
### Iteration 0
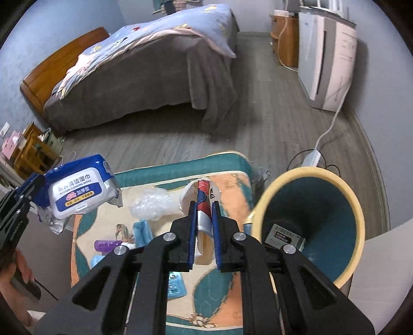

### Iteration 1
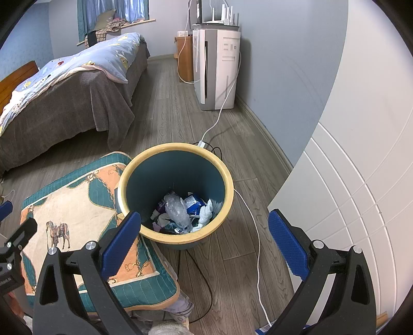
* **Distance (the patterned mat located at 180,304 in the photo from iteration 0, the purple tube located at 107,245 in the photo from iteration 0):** 8.3 in
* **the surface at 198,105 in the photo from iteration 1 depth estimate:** 43.0 in
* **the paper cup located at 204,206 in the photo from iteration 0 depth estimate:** 4.6 in
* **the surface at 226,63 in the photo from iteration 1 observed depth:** 31.3 in
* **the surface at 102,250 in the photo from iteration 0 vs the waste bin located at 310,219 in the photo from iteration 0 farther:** the waste bin located at 310,219 in the photo from iteration 0
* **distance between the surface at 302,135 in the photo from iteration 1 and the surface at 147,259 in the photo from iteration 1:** 25.4 in
